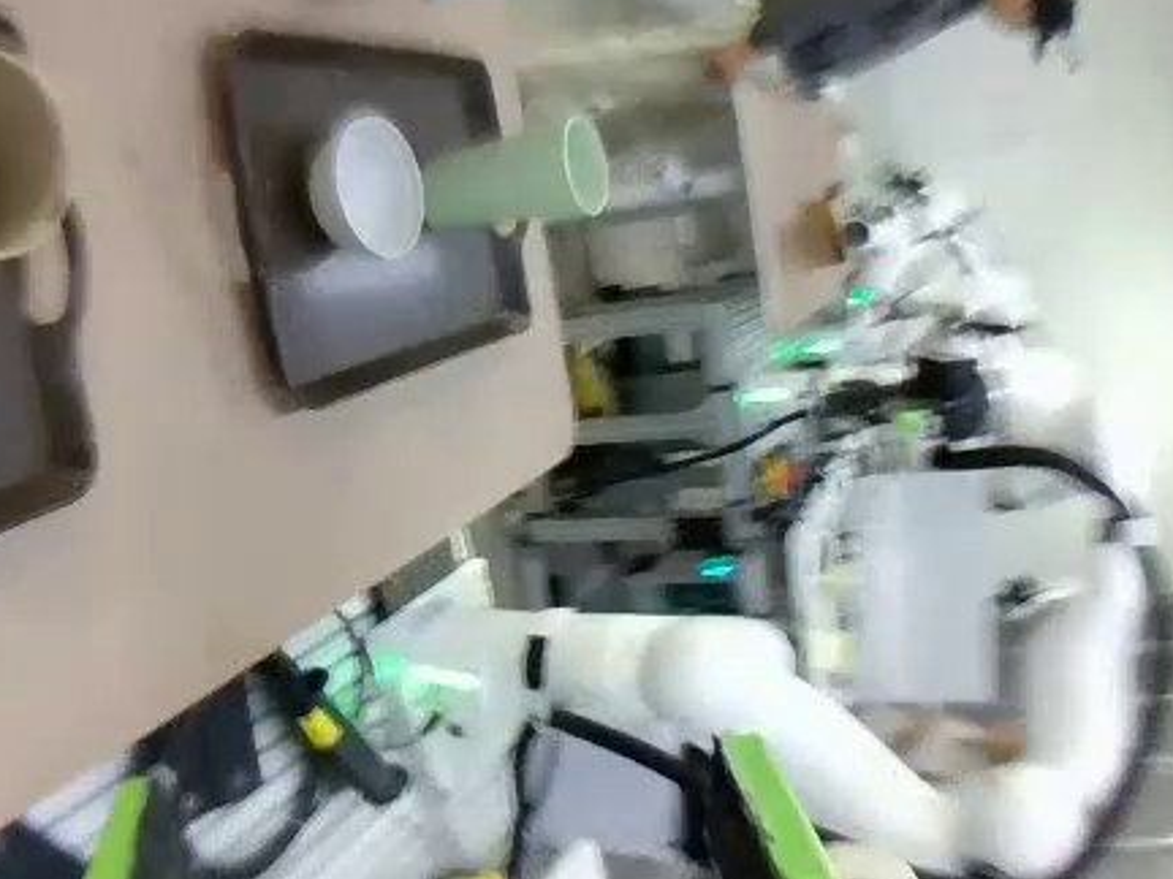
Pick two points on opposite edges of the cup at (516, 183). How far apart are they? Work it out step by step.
True size ≈ 7.1 cm
Edges: (511, 137), (520, 218)
Size in the image = √((520 - 511)² + (218 - 137)²) = 81 px
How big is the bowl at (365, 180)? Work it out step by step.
True size ≈ 11.2 cm
Edges: (366, 109), (366, 250)
Size in the image = 250 - 109 = 141 px
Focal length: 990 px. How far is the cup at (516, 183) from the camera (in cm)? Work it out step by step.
Distance from the camera = focal length × true size / size in the image = 990 × 7.1 / 81 = 86.8 cm
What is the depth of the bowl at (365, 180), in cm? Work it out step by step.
Distance from the camera = focal length × true size / size in the image = 990 × 11.2 / 141 = 78.6 cm
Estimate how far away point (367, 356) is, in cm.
80.6
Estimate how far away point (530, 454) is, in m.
1.050
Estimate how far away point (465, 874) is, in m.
1.141
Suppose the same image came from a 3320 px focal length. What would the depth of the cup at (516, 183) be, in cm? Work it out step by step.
Distance from the camera = focal length × true size / size in the image = 3320 × 7.1 / 81 = 291.0 cm
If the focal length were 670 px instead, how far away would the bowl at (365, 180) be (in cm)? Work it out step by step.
Distance from the camera = focal length × true size / size in the image = 670 × 11.2 / 141 = 53.2 cm
